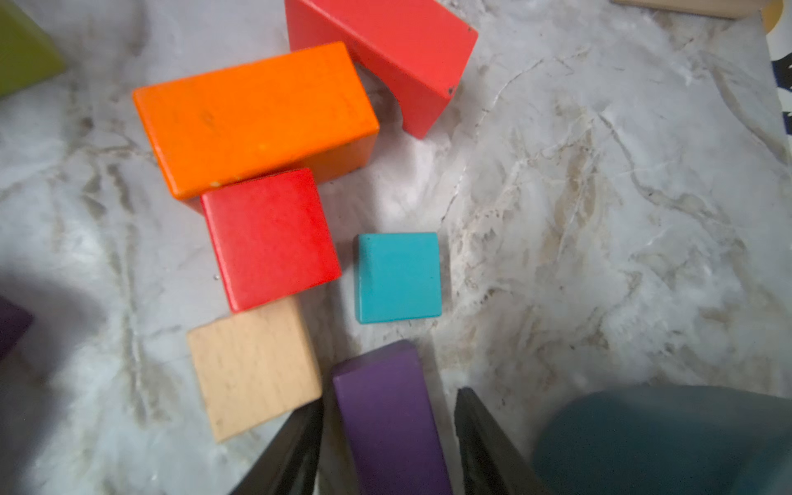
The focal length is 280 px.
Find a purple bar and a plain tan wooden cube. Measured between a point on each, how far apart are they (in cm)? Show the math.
Purple bar: pixel (378, 382), depth ≈ 9.2 cm
Plain tan wooden cube: pixel (254, 359), depth ≈ 7.8 cm
Difference in the image plane ≈ 3.6 cm
Depth difference = 9.2 − 7.8 = 1.4 cm
Distance = √(difference in the image plane² + depth difference²) = √(3.6² + 1.4²) = 3.9 cm
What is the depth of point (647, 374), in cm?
13.6
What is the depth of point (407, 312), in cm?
9.6
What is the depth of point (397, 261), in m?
0.097
